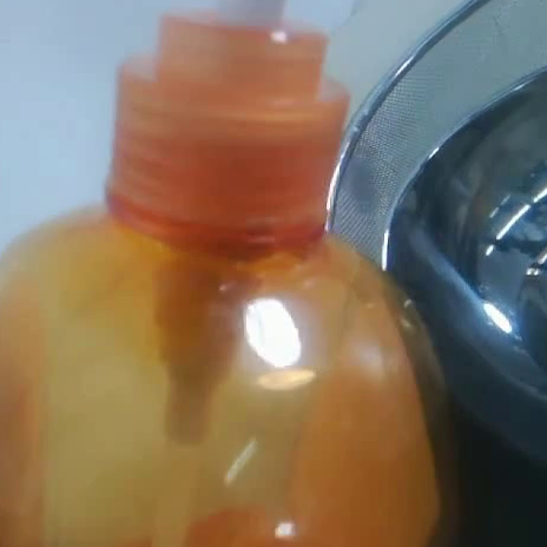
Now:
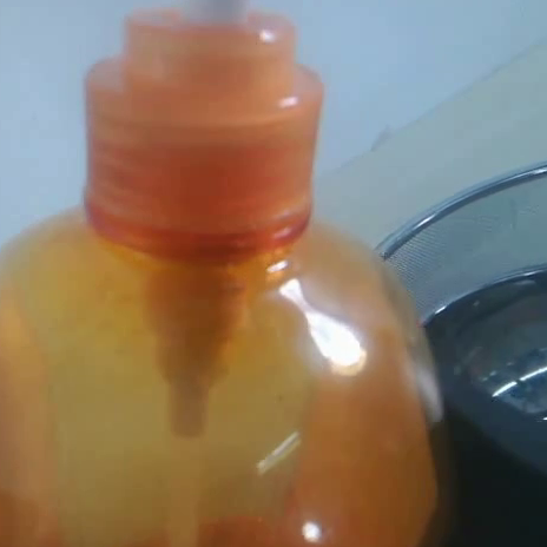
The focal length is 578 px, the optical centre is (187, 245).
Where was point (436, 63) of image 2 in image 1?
out of view
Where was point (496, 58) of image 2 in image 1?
out of view
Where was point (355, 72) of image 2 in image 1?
out of view
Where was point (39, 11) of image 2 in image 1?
out of view
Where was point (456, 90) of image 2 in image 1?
out of view
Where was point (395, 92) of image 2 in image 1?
out of view
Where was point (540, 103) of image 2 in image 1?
out of view
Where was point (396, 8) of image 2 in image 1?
out of view
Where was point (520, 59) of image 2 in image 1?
out of view
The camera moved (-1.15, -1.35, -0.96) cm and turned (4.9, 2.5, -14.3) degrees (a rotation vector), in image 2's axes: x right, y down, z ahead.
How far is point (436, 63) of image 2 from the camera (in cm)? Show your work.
Match in image 1: out of view, so can't triangulate
Estimated depth ≈ 49.3 cm
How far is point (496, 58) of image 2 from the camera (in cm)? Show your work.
Match in image 1: out of view, so can't triangulate
Estimated depth ≈ 50.9 cm
